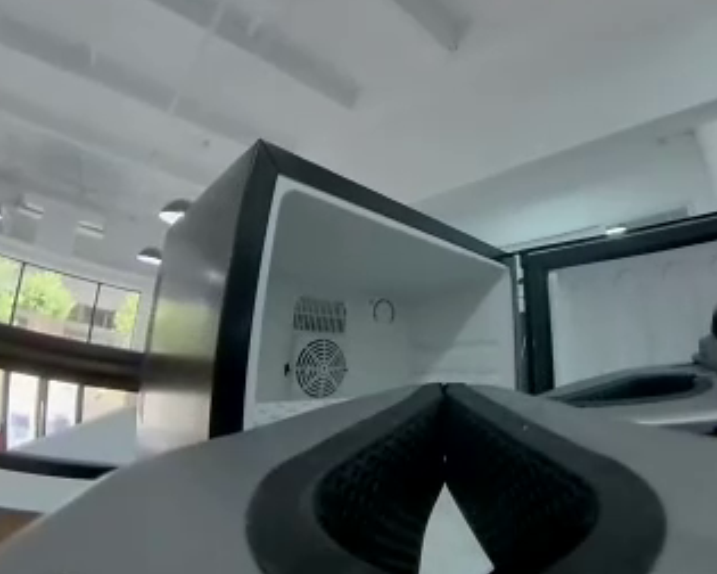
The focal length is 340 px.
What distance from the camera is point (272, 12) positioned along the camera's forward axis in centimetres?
278.4

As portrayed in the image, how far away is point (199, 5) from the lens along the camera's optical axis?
2708 millimetres

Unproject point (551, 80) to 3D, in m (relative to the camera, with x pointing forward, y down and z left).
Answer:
(2.221, -1.713, -1.571)

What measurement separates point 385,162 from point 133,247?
4.220m

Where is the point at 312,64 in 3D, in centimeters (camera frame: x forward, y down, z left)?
(345.6, -247.1, 62.3)

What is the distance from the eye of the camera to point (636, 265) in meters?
0.359

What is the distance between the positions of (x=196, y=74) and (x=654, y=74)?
15.230 feet

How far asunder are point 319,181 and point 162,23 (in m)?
4.155

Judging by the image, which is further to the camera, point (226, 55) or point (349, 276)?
point (226, 55)

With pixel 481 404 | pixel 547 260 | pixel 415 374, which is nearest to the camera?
pixel 481 404

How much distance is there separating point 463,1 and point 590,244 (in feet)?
10.963

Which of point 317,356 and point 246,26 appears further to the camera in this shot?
point 246,26

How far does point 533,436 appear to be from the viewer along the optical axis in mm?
74

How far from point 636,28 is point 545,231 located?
2.127m

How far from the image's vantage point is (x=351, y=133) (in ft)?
13.286

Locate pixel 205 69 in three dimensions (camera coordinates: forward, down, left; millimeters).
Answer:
(3457, -2384, 1879)

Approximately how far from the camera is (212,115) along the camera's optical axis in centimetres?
415.1

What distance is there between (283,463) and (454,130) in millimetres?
3393

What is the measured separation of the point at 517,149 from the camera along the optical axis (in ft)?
8.193

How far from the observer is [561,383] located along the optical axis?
42.3 centimetres

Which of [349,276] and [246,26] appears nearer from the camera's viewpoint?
[349,276]

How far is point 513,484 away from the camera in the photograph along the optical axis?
0.077 metres

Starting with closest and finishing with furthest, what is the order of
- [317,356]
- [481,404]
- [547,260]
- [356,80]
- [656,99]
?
[481,404] → [547,260] → [317,356] → [656,99] → [356,80]
